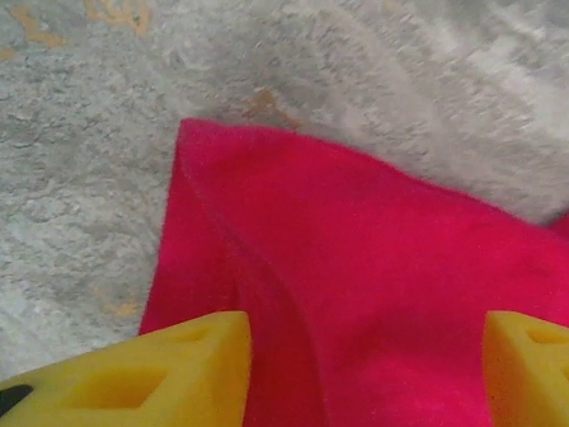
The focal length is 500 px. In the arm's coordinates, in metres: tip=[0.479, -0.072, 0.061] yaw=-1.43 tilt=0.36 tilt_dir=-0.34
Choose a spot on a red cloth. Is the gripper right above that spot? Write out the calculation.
Red cloth: pixel (366, 271)
Going straight down, the gripper lands at: (344, 277)
Gap right in the picture ≈ 0.005 m
Gap up in the picture ≈ 0.001 m
Picture right, in the arm's axes = (cos(yaw), sin(yaw)) = (cos(-1.43), sin(-1.43)) = (0.140, -0.990)
Picture up, in the arm's axes = (-sin(yaw), cos(yaw)) = (0.990, 0.140)
Move = gap right × picture right + gap up × picture up = 0.005 × (0.140, -0.990) + 0.001 × (0.990, 0.140) = (0.002, -0.005) m
New position = tip + move = (0.479, -0.072) + (0.002, -0.005) = (0.481, -0.077) m
Length of the move = √(0.002² + (-0.005)²) = 0.005 m
Lined up (within 0.02 m)? 0.005 < 0.02, so yes
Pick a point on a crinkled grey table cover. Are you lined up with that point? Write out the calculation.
Crinkled grey table cover: pixel (512, 20)
Going straight down, the gripper lands at: (344, 277)
Gap right in the picture ≈ 0.044 m
Gap up in the picture ≈ 0.063 m
Picture right, in the arm's axes = (cos(yaw), sin(yaw)) = (cos(-1.43), sin(-1.43)) = (0.140, -0.990)
Picture up, in the arm's axes = (-sin(yaw), cos(yaw)) = (0.990, 0.140)
Move = gap right × picture right + gap up × picture up = 0.044 × (0.140, -0.990) + 0.063 × (0.990, 0.140) = (0.069, -0.035) m
New position = tip + move = (0.479, -0.072) + (0.069, -0.035) = (0.548, -0.107) m
Length of the move = √(0.069² + (-0.035)²) = 0.077 m
Lined up (within 0.02 m)? 0.077 ≥ 0.02, so no
